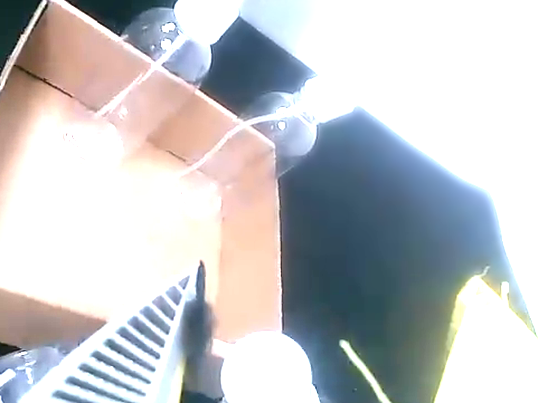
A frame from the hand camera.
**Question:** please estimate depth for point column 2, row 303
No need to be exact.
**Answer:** 184 millimeters

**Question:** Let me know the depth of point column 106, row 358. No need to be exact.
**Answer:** 95 millimeters

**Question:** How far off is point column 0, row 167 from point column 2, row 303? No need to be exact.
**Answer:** 97 millimeters

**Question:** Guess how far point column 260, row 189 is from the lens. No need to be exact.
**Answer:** 332 millimeters

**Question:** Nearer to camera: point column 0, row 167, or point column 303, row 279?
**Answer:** Point column 0, row 167

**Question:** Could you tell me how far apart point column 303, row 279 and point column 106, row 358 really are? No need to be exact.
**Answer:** 282 millimeters

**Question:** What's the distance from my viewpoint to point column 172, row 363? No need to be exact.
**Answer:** 102 millimeters

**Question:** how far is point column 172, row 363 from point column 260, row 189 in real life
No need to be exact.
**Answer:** 234 millimeters

